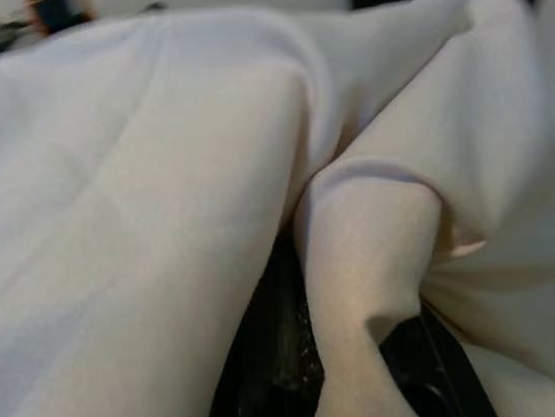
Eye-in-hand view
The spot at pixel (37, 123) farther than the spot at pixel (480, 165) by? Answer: 27 millimeters
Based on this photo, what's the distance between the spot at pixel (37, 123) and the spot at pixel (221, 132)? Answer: 58 millimeters
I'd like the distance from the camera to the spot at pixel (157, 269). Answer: 61 millimeters
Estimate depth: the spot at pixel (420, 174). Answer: 68 millimeters
